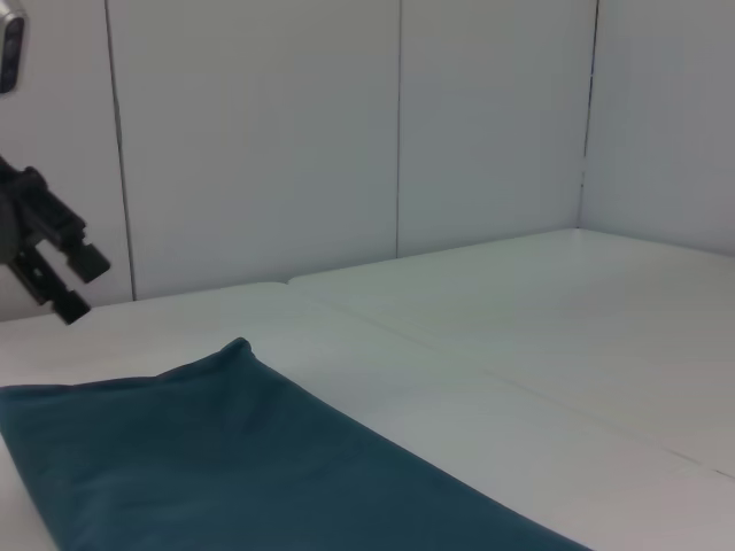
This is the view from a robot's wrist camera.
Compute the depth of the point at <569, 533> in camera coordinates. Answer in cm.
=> Approx. 39 cm
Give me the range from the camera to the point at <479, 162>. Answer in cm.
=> Approx. 109 cm
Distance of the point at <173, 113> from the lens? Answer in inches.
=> Approx. 32 in
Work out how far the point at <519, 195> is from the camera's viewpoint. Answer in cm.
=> Approx. 115 cm
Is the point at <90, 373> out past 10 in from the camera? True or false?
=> True
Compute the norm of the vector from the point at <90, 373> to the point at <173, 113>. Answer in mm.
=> Approx. 349 mm
